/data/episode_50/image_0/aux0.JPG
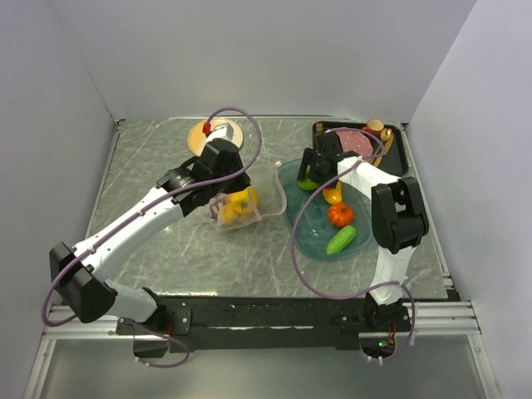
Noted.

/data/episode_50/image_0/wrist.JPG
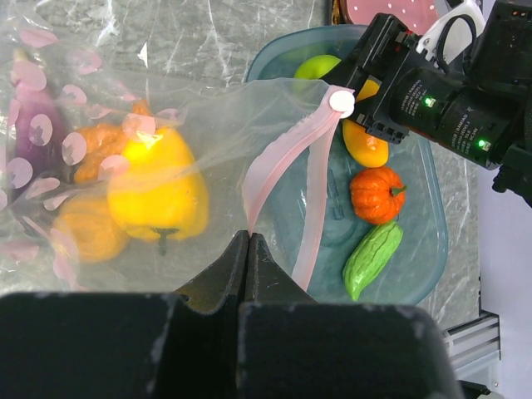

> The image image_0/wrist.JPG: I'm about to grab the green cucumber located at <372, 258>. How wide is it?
4.6 centimetres
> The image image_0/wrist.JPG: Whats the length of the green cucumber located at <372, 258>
11.7 centimetres
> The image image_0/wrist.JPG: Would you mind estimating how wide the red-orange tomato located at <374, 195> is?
7.5 centimetres
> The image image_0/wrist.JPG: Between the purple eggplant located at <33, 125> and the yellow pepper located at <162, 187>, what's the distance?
13.6 centimetres
